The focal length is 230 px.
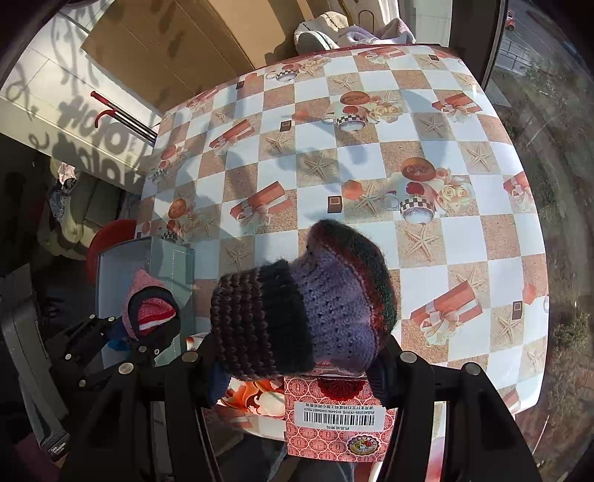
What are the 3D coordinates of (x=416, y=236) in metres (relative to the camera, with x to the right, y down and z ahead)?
(0.151, -0.022, 0.268)

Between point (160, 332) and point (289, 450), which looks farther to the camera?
point (160, 332)

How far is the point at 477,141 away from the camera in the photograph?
0.25 meters

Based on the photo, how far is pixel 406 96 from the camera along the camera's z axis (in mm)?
299

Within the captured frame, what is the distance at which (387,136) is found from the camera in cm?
29.9

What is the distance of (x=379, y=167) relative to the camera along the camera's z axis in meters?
0.30

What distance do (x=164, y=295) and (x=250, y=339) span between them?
131mm

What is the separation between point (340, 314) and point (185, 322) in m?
0.32

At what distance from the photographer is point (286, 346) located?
0.08 metres

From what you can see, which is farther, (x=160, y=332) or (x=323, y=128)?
(x=323, y=128)

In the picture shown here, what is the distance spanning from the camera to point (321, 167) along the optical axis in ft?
1.06

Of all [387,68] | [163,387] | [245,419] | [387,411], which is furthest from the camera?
[387,68]

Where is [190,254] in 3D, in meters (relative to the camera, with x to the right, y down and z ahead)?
(-0.183, 0.002, 0.354)

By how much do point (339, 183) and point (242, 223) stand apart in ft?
0.52

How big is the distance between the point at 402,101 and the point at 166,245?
45.0 centimetres

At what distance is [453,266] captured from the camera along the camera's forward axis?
247 millimetres

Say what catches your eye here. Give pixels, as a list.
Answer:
- open box (123, 267)

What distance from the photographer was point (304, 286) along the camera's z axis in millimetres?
83
